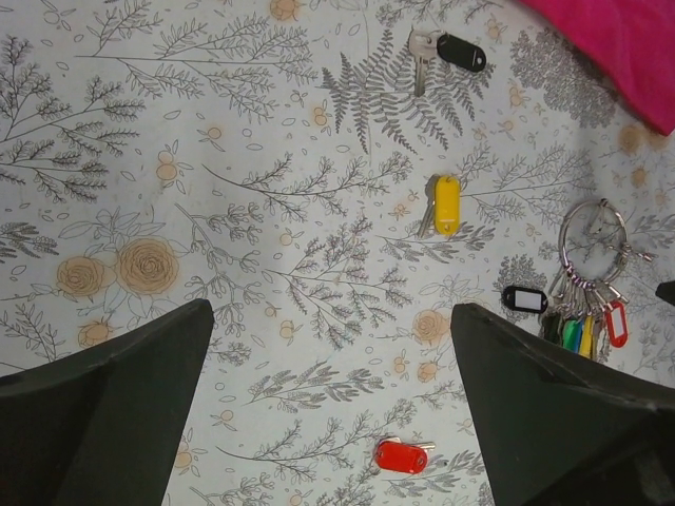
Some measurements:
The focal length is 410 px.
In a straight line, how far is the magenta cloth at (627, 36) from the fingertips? 41.6 cm.
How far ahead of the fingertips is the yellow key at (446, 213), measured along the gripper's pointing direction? 16.4 cm.
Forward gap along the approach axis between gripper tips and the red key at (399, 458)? 0.7 cm.
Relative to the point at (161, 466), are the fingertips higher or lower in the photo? Higher.
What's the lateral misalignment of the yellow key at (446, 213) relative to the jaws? 9.2 cm to the right.
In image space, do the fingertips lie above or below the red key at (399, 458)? Above.
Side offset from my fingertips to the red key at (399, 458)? 5.2 cm to the right.
